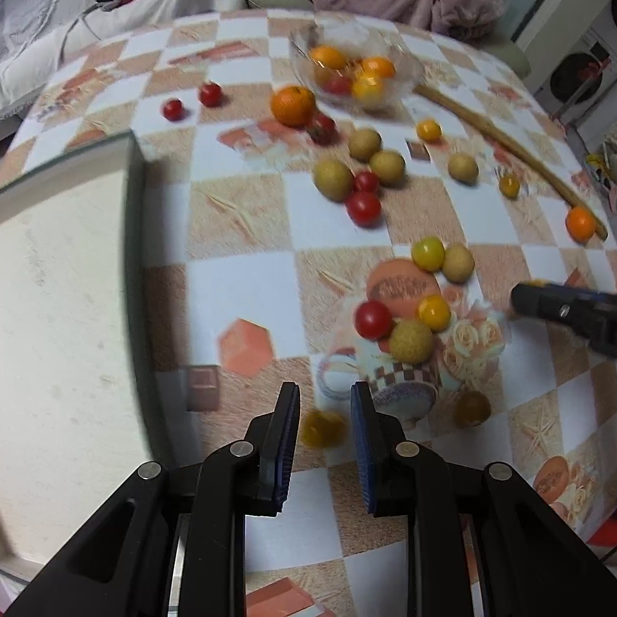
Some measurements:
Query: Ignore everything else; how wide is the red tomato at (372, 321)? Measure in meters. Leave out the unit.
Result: 0.02
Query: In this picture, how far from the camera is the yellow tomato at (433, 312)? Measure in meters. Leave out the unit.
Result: 0.17
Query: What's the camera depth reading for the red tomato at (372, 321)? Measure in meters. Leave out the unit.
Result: 0.16
